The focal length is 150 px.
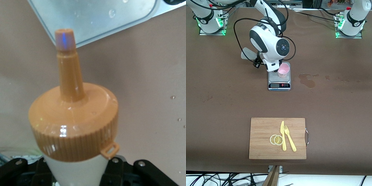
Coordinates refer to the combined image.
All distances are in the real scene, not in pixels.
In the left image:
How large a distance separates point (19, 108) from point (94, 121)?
12.45 inches

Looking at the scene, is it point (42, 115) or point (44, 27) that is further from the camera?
point (44, 27)

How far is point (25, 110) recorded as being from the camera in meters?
0.39

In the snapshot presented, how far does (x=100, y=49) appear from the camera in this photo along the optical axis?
25.0cm

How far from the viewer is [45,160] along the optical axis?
0.12 metres

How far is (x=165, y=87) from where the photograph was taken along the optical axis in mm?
274

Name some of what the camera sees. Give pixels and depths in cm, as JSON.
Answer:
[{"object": "sauce bottle", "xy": [74, 120], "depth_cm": 13.5}, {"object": "nozzle", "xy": [66, 58], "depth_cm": 26.3}]

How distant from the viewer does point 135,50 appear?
24.0 cm

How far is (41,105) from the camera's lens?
170 mm

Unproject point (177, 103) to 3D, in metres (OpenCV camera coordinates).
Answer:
(0.168, 0.020, 0.292)

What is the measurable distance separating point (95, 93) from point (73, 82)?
82 millimetres

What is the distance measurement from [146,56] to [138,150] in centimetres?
28.9

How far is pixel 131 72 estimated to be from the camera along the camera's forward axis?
0.27m

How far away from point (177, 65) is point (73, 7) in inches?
7.24

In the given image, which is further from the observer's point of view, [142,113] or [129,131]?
[129,131]

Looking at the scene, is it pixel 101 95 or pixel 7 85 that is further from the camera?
pixel 7 85

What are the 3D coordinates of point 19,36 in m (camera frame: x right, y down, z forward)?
(-0.128, -0.098, 0.261)

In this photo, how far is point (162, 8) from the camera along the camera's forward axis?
179 millimetres
